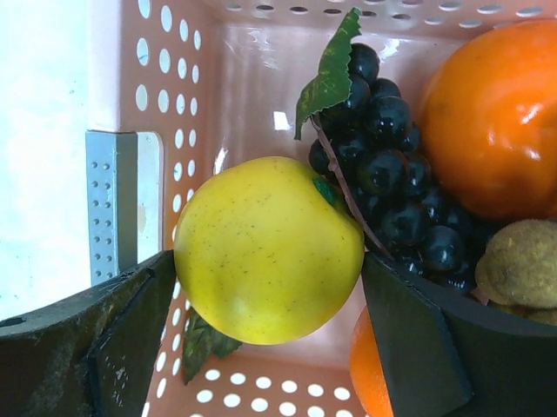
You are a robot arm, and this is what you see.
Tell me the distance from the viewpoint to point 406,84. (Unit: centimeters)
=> 17.2 centimeters.
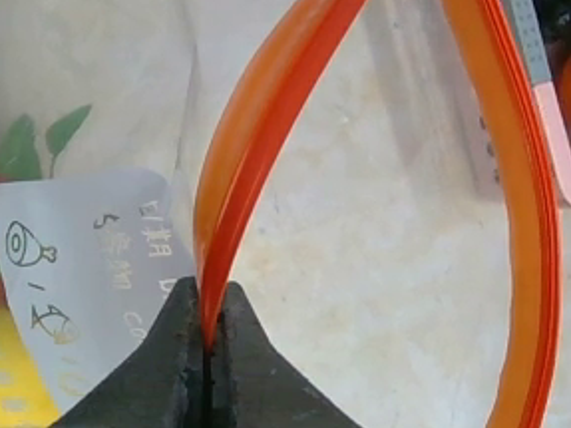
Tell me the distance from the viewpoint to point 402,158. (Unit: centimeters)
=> 42.6 centimeters.
